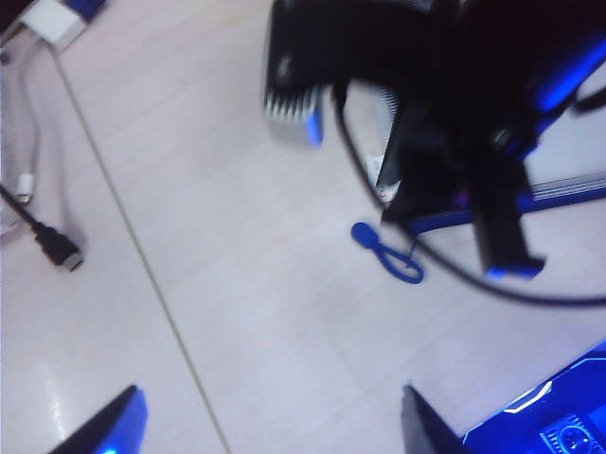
Distance to the surface at (292, 340) exceeds distance to the surface at (502, 43) by how much? I need it in mm.
Approximately 144 mm.
Does the gap between the lens and the surface at (311, 237) exceed 200 mm? (yes/no)
Yes.
Tell me how far into the scene the surface at (392, 435) sits, measured from the camera. I need it in mm.
Maybe 267 mm.
Tell me how far into the scene the surface at (292, 385) sits, measured from the camera. I need it in mm.
Depth: 287 mm.
